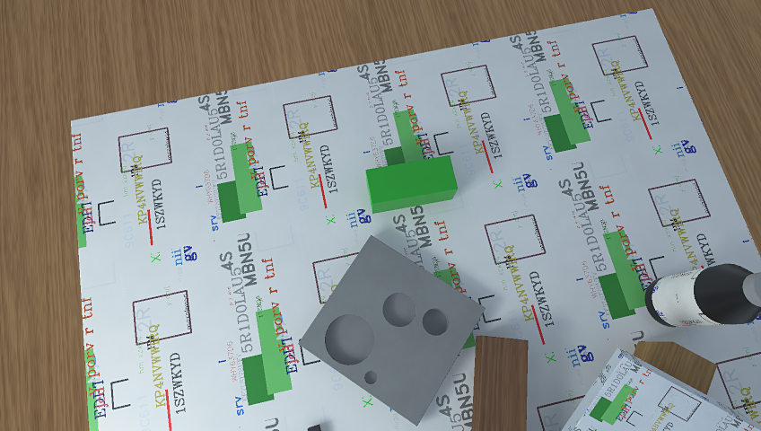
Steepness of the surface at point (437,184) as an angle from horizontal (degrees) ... 0
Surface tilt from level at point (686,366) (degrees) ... 0
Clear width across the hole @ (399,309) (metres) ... 0.038
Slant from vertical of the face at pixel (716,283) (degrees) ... 29
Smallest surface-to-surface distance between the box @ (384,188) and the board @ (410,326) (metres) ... 0.030
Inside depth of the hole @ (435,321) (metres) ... 0.015
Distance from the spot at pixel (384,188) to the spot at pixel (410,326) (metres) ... 0.158
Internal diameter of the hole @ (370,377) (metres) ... 0.014
